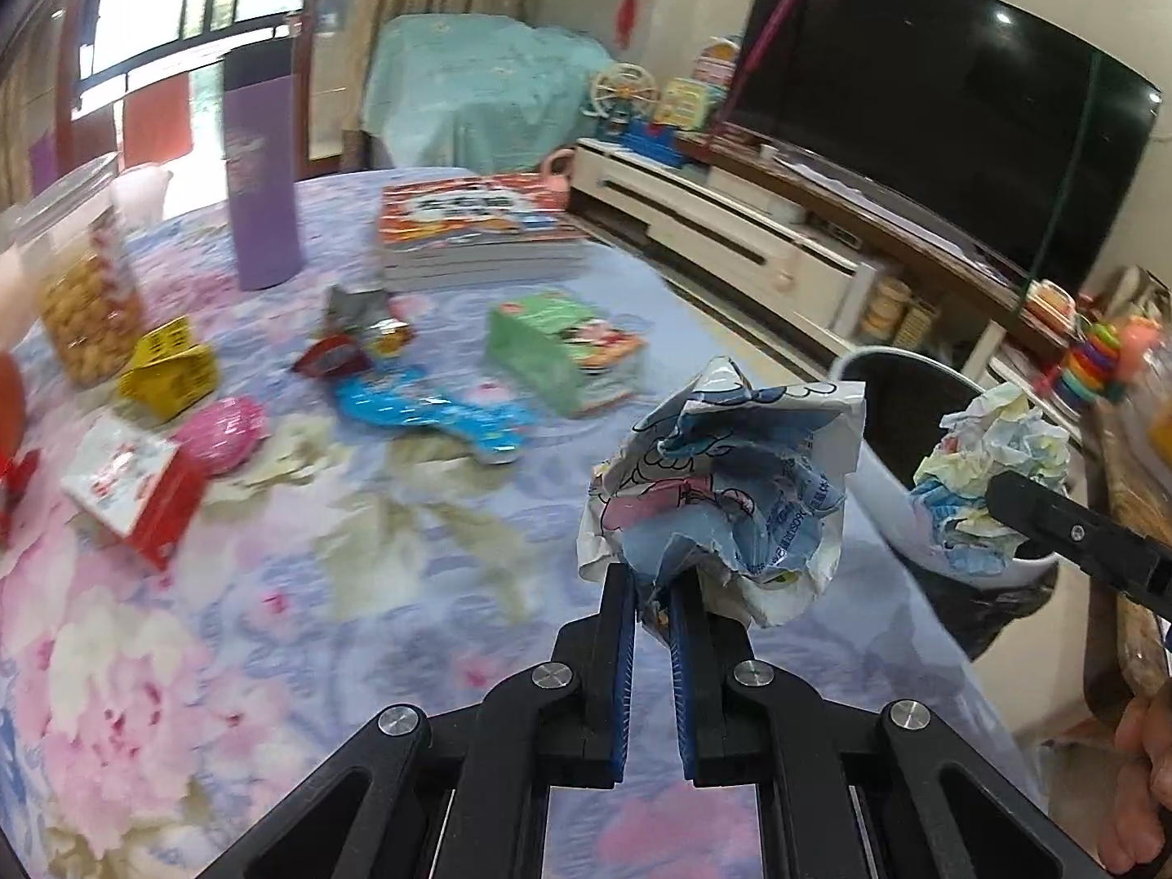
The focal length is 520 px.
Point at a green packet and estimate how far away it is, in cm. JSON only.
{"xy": [563, 352], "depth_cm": 27.1}
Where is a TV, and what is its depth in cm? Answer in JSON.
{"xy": [930, 87], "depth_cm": 97.3}
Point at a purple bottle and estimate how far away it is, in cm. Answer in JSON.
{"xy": [250, 205], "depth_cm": 26.1}
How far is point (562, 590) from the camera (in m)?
0.219
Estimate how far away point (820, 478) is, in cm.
10.7
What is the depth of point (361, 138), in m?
1.797
